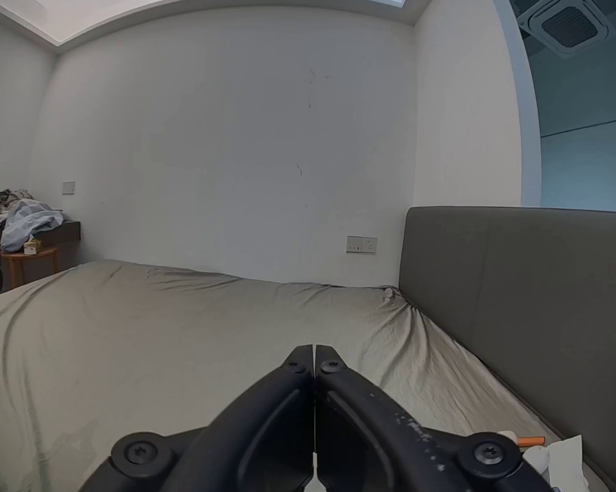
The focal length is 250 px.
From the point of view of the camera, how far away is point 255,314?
0.967m

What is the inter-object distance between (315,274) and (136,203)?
122.4cm

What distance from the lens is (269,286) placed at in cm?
133.9

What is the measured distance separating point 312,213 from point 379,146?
0.555m

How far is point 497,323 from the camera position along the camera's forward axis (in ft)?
1.846

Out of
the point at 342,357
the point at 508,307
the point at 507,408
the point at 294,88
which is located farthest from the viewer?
the point at 294,88

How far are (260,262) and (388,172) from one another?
2.985 ft

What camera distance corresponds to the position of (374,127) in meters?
1.332

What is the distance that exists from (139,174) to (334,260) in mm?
1354

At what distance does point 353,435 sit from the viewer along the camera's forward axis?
0.061 meters

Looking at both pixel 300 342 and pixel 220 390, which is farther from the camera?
pixel 300 342

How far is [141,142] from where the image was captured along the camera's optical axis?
4.287 feet

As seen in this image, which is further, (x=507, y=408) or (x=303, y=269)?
(x=303, y=269)

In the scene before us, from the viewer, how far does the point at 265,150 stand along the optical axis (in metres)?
1.342

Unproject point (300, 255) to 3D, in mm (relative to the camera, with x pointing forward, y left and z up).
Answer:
(1427, 43, -54)

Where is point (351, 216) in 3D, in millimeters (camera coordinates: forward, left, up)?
(1401, -245, 167)

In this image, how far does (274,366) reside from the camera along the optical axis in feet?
2.091

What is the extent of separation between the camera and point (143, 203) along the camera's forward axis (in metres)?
1.363

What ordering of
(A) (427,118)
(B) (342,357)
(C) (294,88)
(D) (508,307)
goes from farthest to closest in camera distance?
(C) (294,88)
(A) (427,118)
(B) (342,357)
(D) (508,307)

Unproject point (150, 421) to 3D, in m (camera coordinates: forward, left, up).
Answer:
(0.358, 0.319, -0.353)

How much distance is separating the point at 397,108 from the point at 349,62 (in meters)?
0.419

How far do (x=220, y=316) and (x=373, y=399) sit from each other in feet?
3.093

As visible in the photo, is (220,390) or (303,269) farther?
(303,269)
